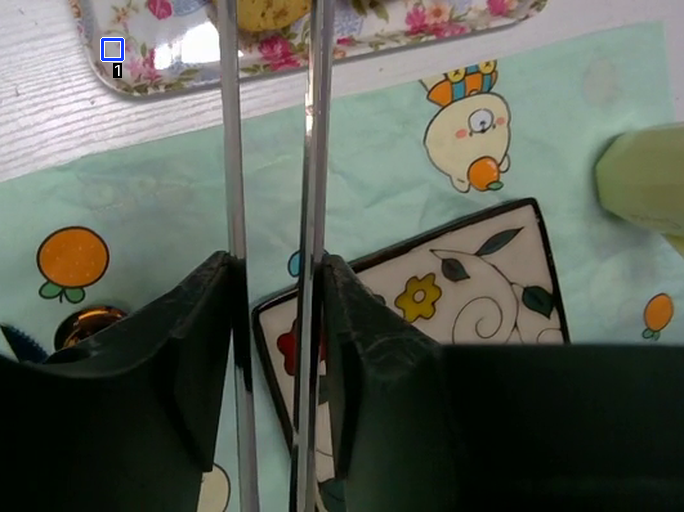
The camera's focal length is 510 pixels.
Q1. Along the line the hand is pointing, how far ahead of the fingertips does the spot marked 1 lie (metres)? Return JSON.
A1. {"answer_m": 0.148}

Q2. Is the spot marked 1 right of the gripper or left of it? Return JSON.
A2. {"answer": "left"}

